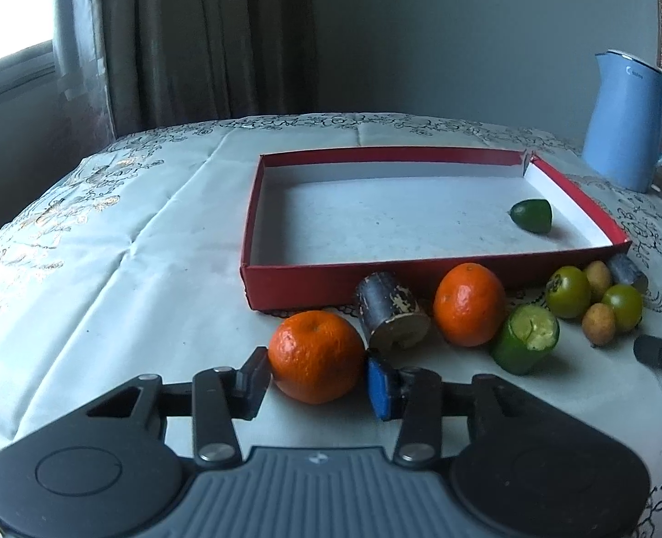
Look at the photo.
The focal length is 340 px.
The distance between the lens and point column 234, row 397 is 9.9cm.
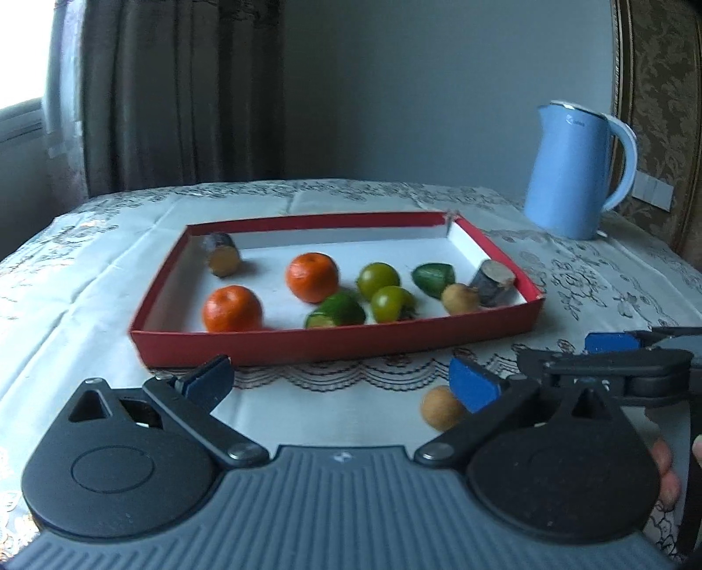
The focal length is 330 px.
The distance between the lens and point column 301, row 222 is 35.7cm.
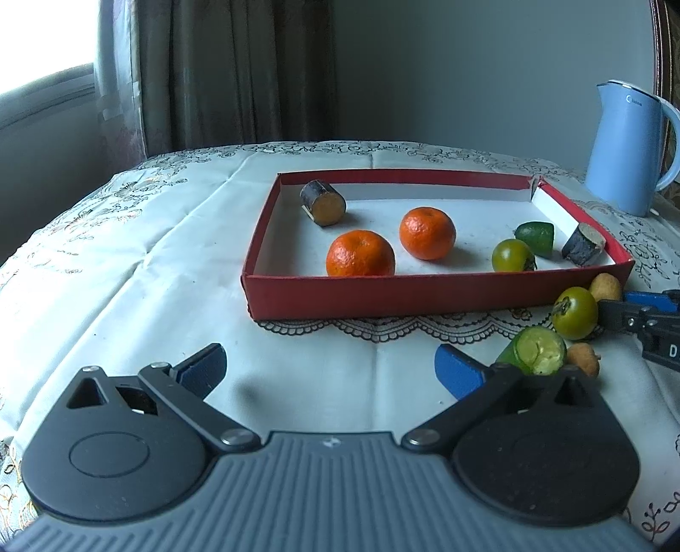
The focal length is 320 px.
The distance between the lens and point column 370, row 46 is 99.4cm.
